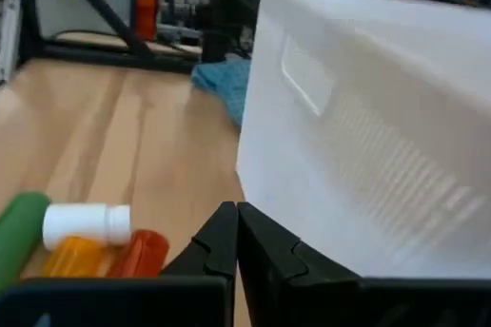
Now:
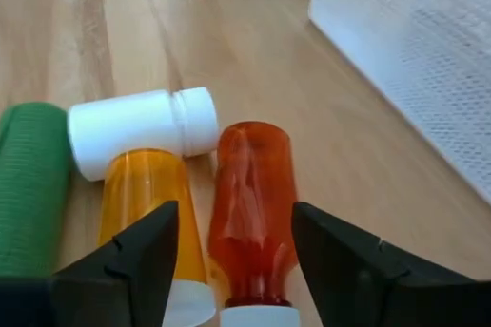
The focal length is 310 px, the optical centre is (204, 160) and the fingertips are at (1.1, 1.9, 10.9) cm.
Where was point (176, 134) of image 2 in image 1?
[104, 231]
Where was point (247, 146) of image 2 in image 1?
[142, 245]
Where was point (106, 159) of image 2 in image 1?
[59, 238]
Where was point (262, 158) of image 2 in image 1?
[149, 251]
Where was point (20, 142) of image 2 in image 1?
[16, 217]
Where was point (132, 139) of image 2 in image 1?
[77, 230]
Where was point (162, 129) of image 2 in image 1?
[96, 228]
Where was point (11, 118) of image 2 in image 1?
[16, 202]
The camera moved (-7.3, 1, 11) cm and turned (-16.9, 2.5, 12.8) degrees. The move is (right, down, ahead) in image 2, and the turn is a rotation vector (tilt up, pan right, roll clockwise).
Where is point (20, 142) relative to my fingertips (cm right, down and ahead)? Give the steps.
Same point in image 1: (16, 217)
Lens distortion: small, but there's too little parallax to triangulate reliably
Depth by eye ≈ 12.9 cm
Right of the camera = (x − centre x) × depth ÷ focal length = (20 − 204) × 12.9 ÷ 310 = -7.7 cm
Down from the camera = (y − centre y) × depth ÷ focal length = (142 − 160) × 12.9 ÷ 310 = -0.7 cm
From the fingertips = (right, down, depth) − fingertips = (-7.7, -0.7, 12.9) − (1.1, 1.9, 10.9) = (-8.8, -2.6, 2.0) cm
Between the fingers? no
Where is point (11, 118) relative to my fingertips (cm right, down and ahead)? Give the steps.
Same point in image 1: (16, 202)
Lens distortion: small, but there's too little parallax to triangulate reliably
Depth by eye ≈ 13.5 cm
Right of the camera = (x − centre x) × depth ÷ focal length = (11 − 204) × 13.5 ÷ 310 = -8.4 cm
Down from the camera = (y − centre y) × depth ÷ focal length = (118 − 160) × 13.5 ÷ 310 = -1.8 cm
From the fingertips = (right, down, depth) − fingertips = (-8.4, -1.8, 13.5) − (1.1, 1.9, 10.9) = (-9.5, -3.7, 2.6) cm
Between the fingers? no
